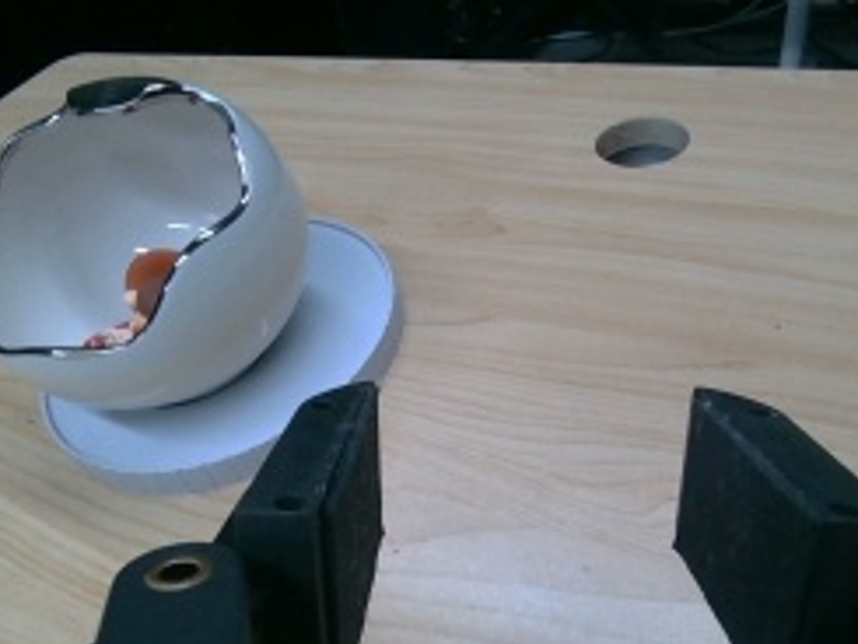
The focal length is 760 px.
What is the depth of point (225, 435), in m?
0.303
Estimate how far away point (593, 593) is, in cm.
24.6
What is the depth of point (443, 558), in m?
0.265
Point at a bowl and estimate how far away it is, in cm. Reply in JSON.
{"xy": [124, 250], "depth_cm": 34.6}
